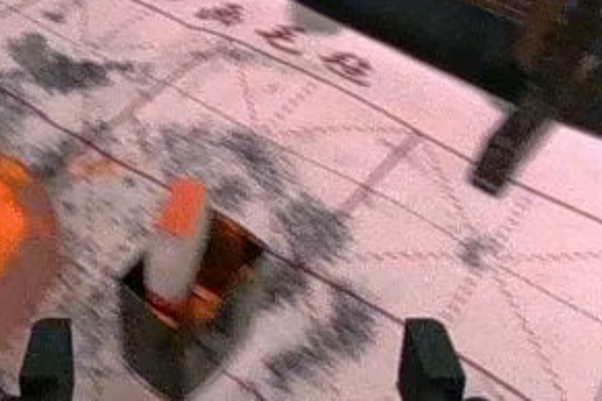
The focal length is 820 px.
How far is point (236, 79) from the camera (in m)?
0.368
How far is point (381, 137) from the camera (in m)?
0.341
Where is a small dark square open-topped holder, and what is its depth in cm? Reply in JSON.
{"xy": [174, 356], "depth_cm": 21.9}
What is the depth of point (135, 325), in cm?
22.5
